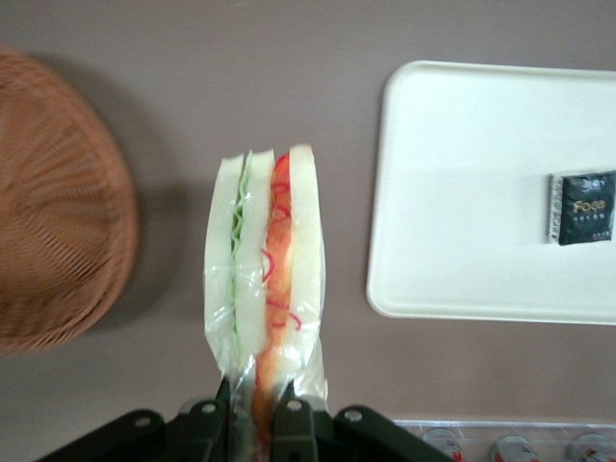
1. Tell me which of the surface at (425, 152) and the surface at (278, 446) sits nearer to the lens.
the surface at (278, 446)
2. If I'm looking through this camera, how far away is the surface at (533, 162)?
38 cm
3. how far is it the surface at (554, 125) to the surface at (64, 345)
59 cm
4. What's the 3D distance the surface at (533, 162) to the surface at (521, 227)?
7 cm
5. Which is farther out, the surface at (64, 345) or the surface at (554, 125)?
the surface at (64, 345)
6. Work out how far the surface at (521, 227) is from the camera's viewpoint.
40 cm
